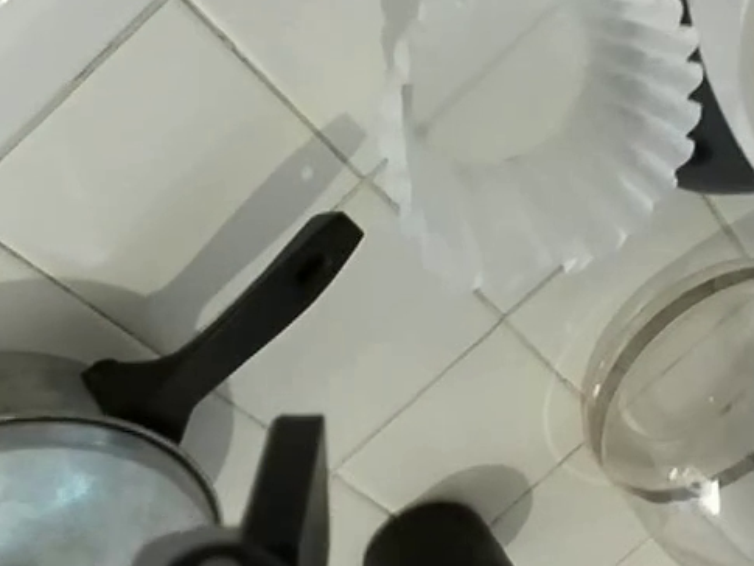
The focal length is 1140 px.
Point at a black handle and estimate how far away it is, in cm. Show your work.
Position in the image: (150, 394)
Opposite edges: (112, 418), (346, 261)
Span in the image = sqrt((346 - 112)^2 + (418 - 261)^2) = 282 px
Physical span: about 10.2 cm
Depth = focal length * physical span / span in the image = 1140 * 10.2 / 282 = 41.2 cm
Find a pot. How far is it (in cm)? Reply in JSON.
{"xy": [13, 471], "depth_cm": 38.6}
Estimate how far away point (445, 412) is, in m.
0.56
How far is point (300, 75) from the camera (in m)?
0.42
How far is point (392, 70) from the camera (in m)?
0.42
